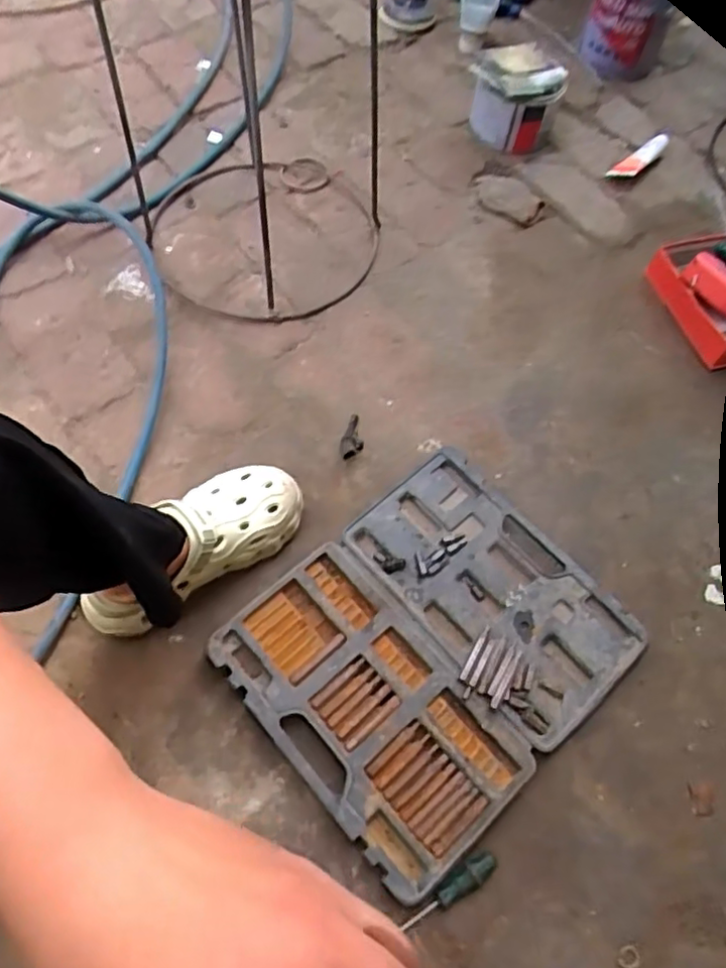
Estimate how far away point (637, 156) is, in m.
1.129
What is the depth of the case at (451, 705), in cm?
72.4
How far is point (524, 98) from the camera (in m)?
1.085
